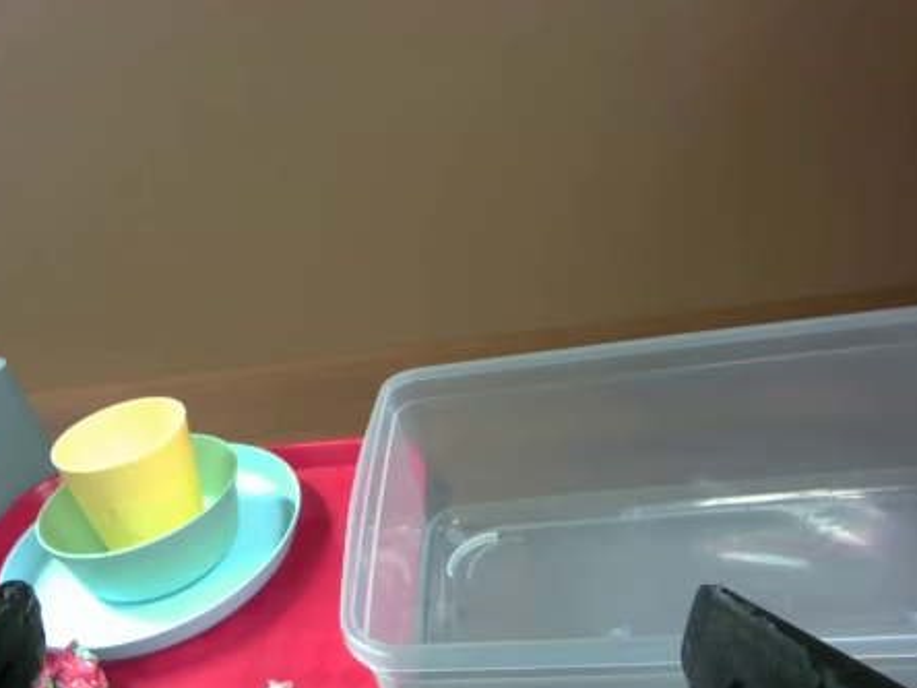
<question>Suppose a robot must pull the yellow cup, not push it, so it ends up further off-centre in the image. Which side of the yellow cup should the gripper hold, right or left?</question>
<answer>left</answer>
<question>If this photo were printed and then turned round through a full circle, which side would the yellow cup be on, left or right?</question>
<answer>left</answer>
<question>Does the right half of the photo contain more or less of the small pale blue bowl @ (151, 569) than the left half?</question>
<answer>less</answer>
